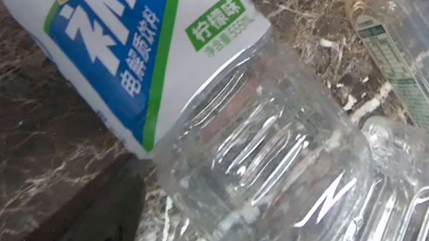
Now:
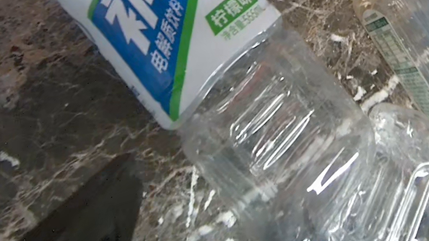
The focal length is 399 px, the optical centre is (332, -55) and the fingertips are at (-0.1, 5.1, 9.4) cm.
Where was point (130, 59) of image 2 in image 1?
[95, 80]
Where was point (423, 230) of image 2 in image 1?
out of view
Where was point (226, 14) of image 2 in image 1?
[209, 26]
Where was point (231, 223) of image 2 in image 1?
out of view
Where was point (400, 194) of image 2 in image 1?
[400, 221]
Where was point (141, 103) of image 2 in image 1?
[109, 129]
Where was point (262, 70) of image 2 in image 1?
[248, 84]
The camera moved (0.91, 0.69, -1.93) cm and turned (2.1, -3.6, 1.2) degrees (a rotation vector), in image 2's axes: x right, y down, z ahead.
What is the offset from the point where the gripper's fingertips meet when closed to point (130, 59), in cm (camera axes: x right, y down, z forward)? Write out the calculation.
Same point in image 1: (95, 80)
Lens distortion: small
Without the rotation = (95, 80) rotated by (-2.1, 3.6, -1.2) degrees = (128, 96)
Parallax in y = 96 - 59 = 37 px
Pixels from centre = 96 - (-55) = 151 px
Depth = (focal length * move down - pixels from centre * move ahead) / parallax = (399 * 0.69 - 151 * (-1.93)) / 37 = (275.31 - (-291.43)) / 37 = 566.74 / 37 = 15.3 cm
Right of the camera ≈ -7.7 cm
Down from the camera ≈ 4.1 cm
From the fingertips = (right, down, depth) - fingertips = (-7.7, 4.1, 15.3) - (-0.1, 5.1, 9.4) = (-7.6, -1.0, 5.9) cm
If I closed now, would that point be between the fingertips? no
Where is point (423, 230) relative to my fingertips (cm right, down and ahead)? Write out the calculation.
Same point in image 1: out of view, so can't triangulate
Depth by eye ≈ 16.7 cm
Right of the camera ≈ 3.8 cm
Down from the camera ≈ 11.2 cm
From the fingertips = (right, down, depth) - fingertips = (3.8, 11.2, 16.7) - (-0.1, 5.1, 9.4) = (3.9, 6.1, 7.3) cm
If I closed now, would that point be between the fingertips? no
